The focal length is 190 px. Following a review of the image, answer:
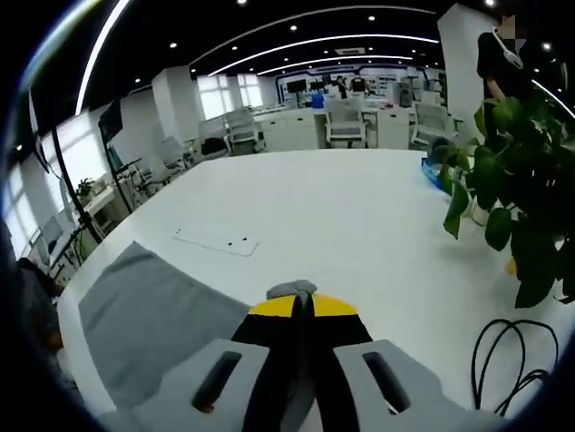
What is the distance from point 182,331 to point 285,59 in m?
6.992

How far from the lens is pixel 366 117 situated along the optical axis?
6.739 feet

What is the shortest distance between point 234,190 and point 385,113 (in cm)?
212.9

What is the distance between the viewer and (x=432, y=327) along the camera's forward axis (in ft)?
0.568

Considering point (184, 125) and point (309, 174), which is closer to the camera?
point (309, 174)

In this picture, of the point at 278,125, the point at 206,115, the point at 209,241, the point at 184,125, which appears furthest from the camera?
the point at 206,115

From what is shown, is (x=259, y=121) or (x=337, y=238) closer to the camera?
(x=337, y=238)

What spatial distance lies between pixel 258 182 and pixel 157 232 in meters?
0.383

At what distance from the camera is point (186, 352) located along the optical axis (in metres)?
0.208

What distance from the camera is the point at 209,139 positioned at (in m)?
2.427

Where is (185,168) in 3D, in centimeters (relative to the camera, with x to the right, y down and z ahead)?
(-185.2, -84.6, 305.0)

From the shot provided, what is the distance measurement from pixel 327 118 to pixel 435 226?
229.2 cm

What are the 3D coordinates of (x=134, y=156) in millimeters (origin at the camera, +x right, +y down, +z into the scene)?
(-3485, -1306, 3168)

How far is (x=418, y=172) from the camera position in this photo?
51.2 cm

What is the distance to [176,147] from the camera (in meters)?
2.899

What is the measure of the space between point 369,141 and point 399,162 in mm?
1951

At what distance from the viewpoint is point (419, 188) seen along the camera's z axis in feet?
1.447

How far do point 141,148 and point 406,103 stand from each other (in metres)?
5.292

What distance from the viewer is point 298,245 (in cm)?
36.8

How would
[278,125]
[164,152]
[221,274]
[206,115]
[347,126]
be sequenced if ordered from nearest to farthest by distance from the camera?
[221,274] → [347,126] → [278,125] → [164,152] → [206,115]

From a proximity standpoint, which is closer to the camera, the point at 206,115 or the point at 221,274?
the point at 221,274

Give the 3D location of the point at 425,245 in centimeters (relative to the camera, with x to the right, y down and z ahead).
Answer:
(25.8, 5.7, 29.0)

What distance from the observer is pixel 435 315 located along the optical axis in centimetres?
18.4
